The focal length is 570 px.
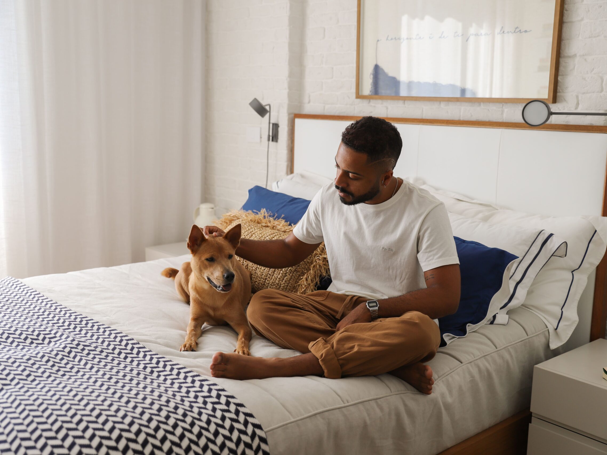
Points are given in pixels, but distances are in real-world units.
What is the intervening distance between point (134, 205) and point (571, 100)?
8.54 ft

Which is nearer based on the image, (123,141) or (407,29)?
(407,29)

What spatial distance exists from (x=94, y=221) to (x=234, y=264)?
1.83 m

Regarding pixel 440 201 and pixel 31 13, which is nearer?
pixel 440 201

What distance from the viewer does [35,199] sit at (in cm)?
317

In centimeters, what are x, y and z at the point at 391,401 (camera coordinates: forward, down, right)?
(147, 45, 23)

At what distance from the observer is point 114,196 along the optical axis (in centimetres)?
354

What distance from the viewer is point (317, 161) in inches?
124

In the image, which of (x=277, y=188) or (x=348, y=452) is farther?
(x=277, y=188)

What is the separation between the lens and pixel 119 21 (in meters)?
3.39

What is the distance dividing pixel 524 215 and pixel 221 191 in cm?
218

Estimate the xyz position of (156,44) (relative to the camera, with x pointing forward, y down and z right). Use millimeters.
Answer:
(3584, -1159, -929)

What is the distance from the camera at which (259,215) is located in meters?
2.41

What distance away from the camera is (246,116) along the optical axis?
3595 mm

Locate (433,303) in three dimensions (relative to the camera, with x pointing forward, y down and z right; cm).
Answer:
(161, 22, 37)

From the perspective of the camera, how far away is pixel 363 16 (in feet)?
9.52

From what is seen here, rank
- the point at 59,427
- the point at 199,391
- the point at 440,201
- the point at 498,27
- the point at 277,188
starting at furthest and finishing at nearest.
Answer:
the point at 277,188 > the point at 498,27 > the point at 440,201 > the point at 199,391 > the point at 59,427

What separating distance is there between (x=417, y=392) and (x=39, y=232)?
2499 mm

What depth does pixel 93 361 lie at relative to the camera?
150 cm

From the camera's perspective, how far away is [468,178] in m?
2.49

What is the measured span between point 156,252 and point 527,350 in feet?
7.56

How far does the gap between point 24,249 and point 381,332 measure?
96.7 inches

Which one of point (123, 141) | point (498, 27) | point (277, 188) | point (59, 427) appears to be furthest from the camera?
point (123, 141)
